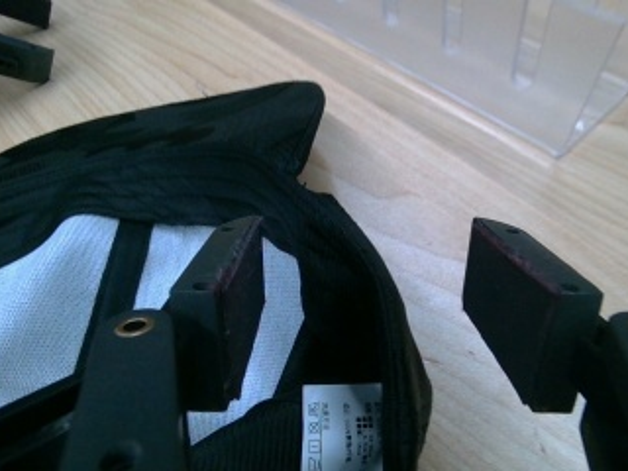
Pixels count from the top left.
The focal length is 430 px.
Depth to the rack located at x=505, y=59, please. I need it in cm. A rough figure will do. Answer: 18 cm
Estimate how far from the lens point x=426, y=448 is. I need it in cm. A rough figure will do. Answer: 14 cm
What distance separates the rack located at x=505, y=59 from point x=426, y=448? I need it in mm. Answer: 157 mm
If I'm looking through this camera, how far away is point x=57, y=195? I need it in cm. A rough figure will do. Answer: 19 cm
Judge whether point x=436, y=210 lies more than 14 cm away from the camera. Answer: yes
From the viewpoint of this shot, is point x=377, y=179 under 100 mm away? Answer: no
